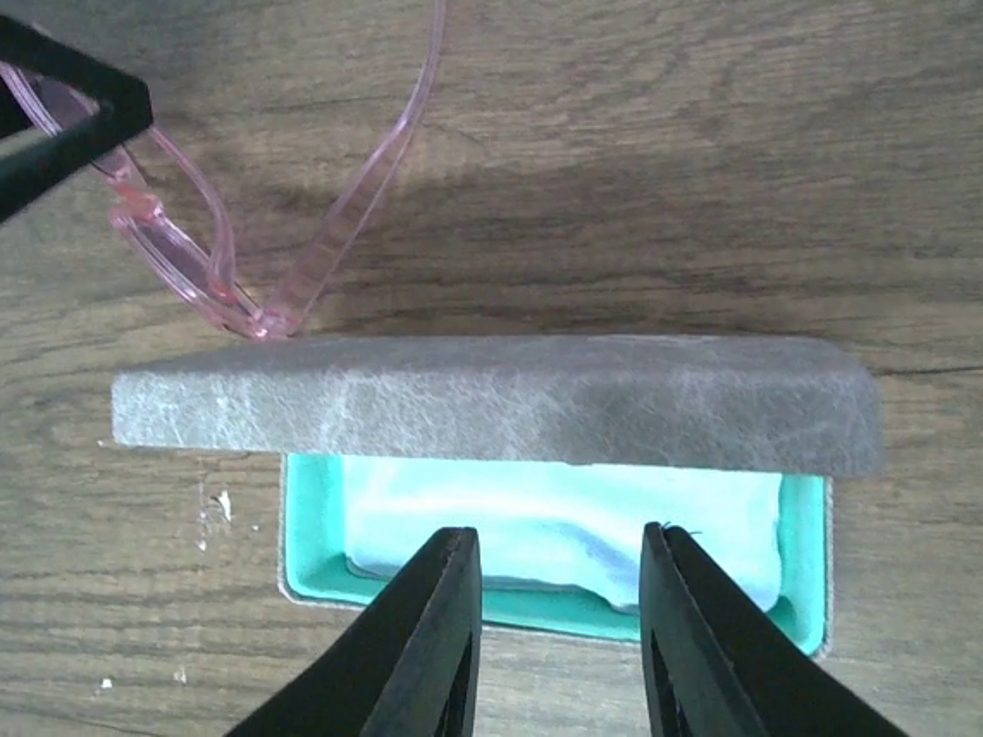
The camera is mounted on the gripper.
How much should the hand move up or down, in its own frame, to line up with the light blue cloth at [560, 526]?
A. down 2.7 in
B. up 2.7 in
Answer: A
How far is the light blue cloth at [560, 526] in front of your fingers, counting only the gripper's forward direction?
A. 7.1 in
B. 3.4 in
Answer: B
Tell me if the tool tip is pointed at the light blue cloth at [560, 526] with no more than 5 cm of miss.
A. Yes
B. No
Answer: B
